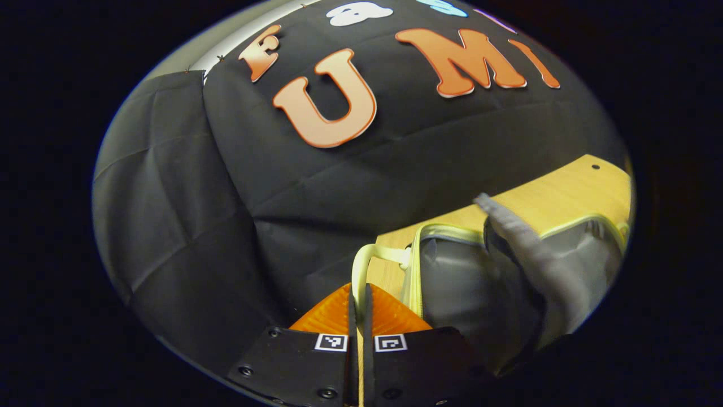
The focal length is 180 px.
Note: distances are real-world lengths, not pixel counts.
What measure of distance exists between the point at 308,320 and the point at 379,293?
0.057 meters

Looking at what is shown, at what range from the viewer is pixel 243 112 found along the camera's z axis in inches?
19.47

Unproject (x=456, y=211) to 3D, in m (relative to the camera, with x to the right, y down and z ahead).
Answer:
(0.353, 0.018, 0.601)

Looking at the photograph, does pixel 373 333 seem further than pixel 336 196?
No

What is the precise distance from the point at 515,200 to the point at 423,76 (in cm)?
53.3

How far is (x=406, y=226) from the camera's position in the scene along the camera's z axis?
0.685 metres

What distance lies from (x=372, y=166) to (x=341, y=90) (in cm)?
30.3

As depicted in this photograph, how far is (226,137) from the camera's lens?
1.768 feet

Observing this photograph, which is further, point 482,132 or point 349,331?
point 482,132

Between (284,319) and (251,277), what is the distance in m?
0.240

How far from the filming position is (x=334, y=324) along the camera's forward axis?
79 mm

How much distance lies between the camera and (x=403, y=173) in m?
0.573

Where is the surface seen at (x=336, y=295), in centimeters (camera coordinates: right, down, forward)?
(-1.7, 7.1, 11.4)

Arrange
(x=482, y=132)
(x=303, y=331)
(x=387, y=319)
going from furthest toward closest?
(x=482, y=132)
(x=387, y=319)
(x=303, y=331)

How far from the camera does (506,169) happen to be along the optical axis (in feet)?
1.574

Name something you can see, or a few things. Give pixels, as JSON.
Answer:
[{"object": "suitcase", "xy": [508, 271]}, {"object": "wooden table", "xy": [565, 192]}]

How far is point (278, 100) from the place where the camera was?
1.558ft

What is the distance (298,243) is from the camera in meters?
0.668
